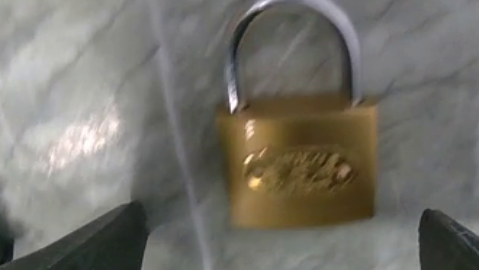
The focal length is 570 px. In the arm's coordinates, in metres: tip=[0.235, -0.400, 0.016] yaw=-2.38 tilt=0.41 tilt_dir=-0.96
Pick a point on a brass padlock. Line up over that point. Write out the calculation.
Brass padlock: pixel (301, 153)
Where the gripper would land: (281, 211)
Gap right in the image ~ 0.004 m
Gap up in the image ~ 0.025 m
Image right, in the arm's axes = (cos(yaw), sin(yaw)) = (cos(-2.38), sin(-2.38)) = (-0.724, -0.690)
Image up, in the arm's axes = (-sin(yaw), cos(yaw)) = (0.690, -0.724)
Move = gap right * image right + gap up * image up = 0.004 * (-0.724, -0.690) + 0.025 * (0.690, -0.724) = (0.014, -0.021) m
Goal = tip + move = (0.235, -0.400) + (0.014, -0.021) = (0.249, -0.421) m
Distance to move = sqrt(0.014**2 + (-0.021)**2) = 0.025 m
Lined up already (within 0.02 m)? 0.025 >= 0.02, so no
